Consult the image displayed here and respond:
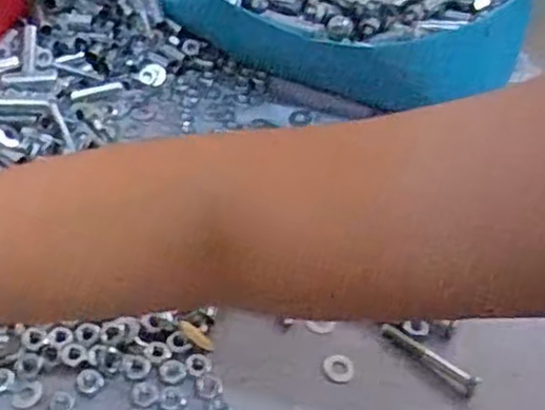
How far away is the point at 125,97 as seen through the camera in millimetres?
557

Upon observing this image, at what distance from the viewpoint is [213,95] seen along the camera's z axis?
1.908 feet

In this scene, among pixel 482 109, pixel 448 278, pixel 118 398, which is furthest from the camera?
pixel 118 398

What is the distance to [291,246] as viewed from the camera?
33.1 cm

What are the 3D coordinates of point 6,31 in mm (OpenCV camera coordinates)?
(-191, -125, 520)

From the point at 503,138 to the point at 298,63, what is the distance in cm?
28.5

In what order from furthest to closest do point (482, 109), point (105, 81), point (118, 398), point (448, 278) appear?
point (105, 81)
point (118, 398)
point (448, 278)
point (482, 109)

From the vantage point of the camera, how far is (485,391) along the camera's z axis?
423 mm

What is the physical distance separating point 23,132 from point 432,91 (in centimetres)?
30.5

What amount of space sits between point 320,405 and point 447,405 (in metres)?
0.068

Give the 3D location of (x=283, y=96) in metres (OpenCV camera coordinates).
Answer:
(0.008, -0.085, 0.594)

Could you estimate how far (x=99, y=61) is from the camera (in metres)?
0.557

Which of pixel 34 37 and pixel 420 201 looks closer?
pixel 420 201

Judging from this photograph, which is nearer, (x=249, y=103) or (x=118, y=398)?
(x=118, y=398)

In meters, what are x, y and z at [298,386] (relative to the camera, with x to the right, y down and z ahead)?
(0.013, 0.096, 0.408)

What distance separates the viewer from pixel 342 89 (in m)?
0.576

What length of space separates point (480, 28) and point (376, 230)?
271 millimetres

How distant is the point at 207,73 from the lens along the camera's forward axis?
0.593 m

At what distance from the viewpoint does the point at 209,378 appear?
39.9 centimetres

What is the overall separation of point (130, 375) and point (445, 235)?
179mm

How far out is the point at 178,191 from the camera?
0.328 meters

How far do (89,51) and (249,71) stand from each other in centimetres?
12.7

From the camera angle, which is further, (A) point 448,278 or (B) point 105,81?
(B) point 105,81
